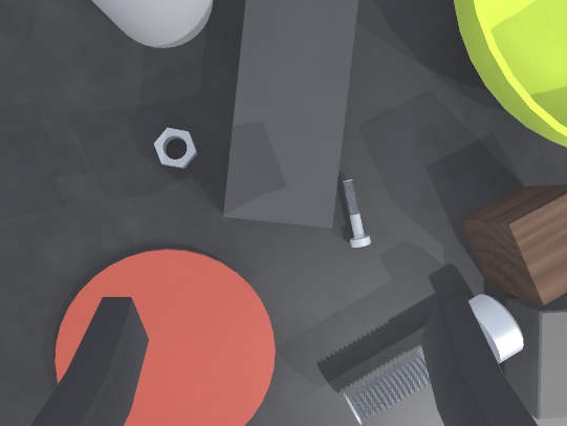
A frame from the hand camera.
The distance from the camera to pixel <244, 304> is 20 cm.
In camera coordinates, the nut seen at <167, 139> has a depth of 19 cm.
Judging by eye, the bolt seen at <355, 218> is 20 cm from the camera.
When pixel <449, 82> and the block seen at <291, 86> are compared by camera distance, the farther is pixel <449, 82>.
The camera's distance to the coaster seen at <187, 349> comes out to 20 cm.
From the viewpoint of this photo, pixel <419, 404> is 22 cm away.
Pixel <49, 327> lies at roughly 20 cm from the camera.
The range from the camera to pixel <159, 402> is 20 cm.
